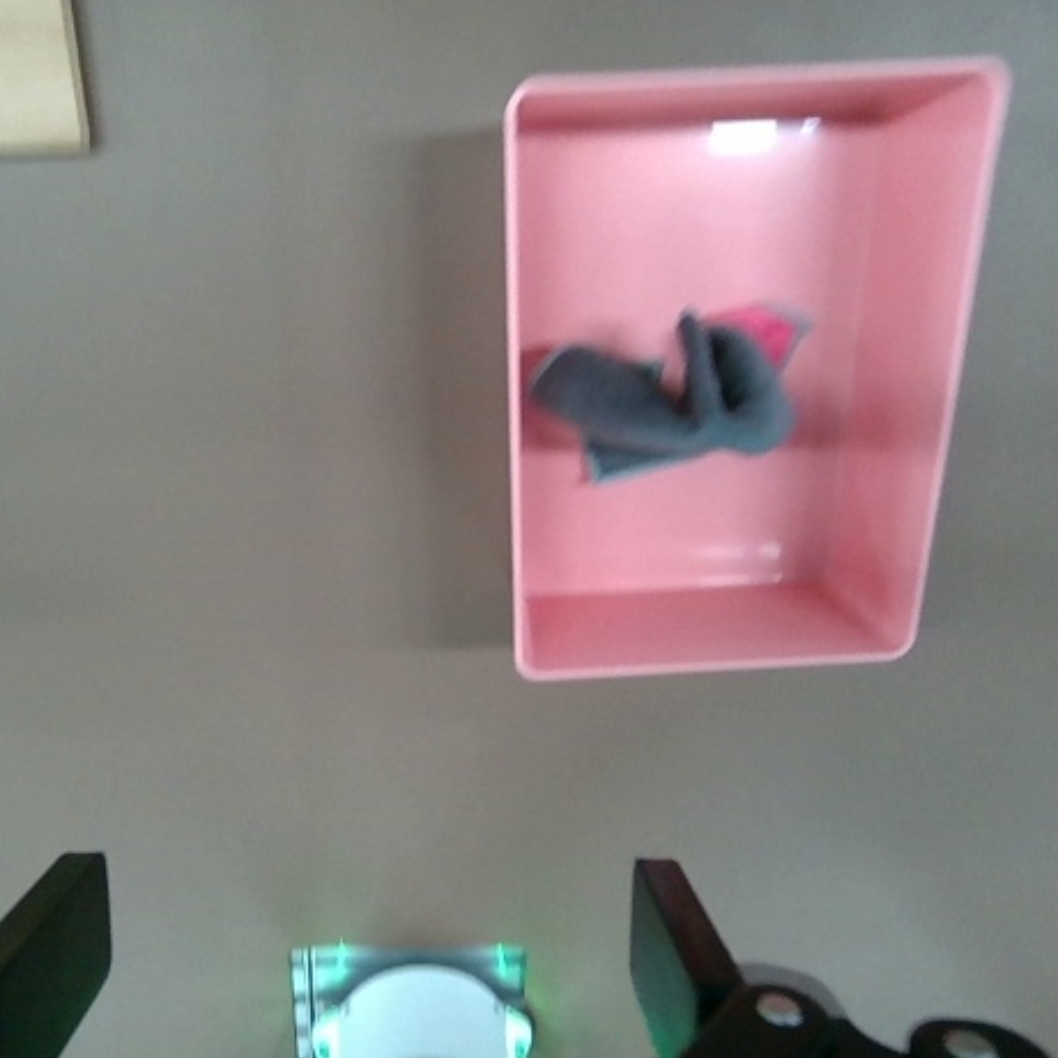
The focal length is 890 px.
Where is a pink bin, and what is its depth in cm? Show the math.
Location: (817, 189)
Edge pixels: (755, 69), (767, 665)
Apparent span = √((767 − 755)² + (665 − 69)²) = 596 px
Real span ≈ 32.6 cm
Distance from the camera = focal length × real span ÷ apparent span = 890 × 32.6 ÷ 596 = 48.7 cm
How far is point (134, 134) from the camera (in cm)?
51.1
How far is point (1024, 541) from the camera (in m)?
0.612
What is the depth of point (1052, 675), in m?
0.650
